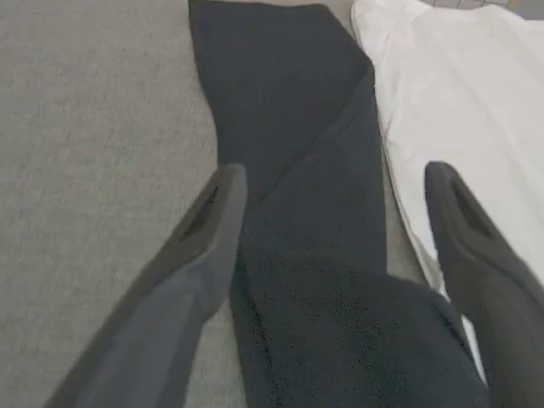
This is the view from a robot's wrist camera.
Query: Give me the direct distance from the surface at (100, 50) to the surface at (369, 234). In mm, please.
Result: 205 mm.
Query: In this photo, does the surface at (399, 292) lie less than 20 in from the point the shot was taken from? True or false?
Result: True.
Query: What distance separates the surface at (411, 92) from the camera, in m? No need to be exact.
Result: 0.29 m.
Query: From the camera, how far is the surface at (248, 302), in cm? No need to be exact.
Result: 20 cm.
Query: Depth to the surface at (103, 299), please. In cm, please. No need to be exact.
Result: 20 cm.
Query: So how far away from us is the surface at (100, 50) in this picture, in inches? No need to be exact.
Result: 12 in.
